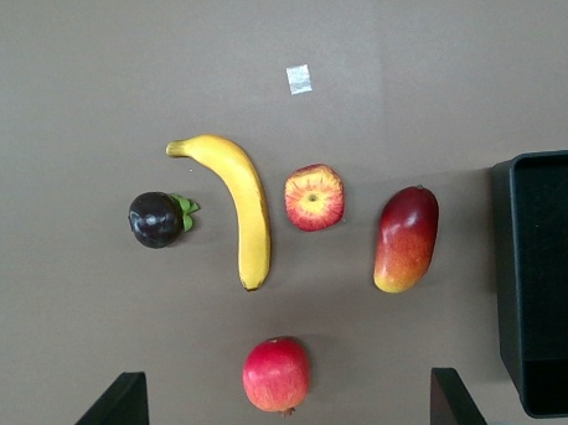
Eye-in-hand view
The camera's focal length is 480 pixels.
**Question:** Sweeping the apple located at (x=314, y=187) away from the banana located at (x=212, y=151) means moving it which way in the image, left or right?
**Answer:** Right

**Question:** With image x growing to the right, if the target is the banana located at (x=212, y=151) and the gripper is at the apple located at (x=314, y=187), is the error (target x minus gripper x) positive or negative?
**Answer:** Negative

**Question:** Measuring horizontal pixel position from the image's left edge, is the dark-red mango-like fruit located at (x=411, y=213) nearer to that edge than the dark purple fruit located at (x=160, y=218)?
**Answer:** No

